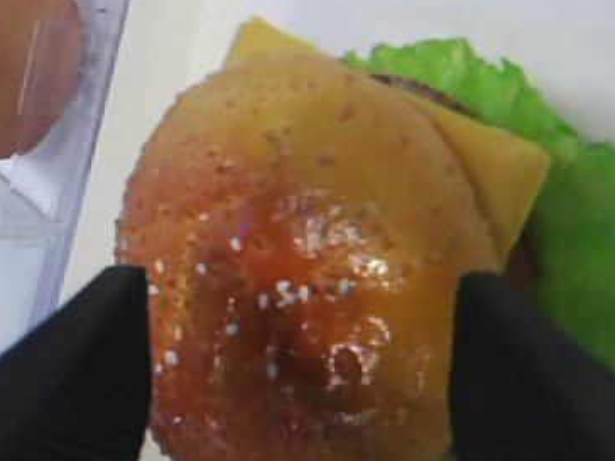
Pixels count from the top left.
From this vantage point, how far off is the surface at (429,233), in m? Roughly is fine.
0.13 m

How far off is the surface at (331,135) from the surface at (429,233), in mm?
23 mm

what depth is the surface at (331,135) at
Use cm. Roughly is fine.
14 cm

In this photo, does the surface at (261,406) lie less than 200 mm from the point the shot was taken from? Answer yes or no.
yes

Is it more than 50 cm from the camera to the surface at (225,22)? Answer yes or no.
no

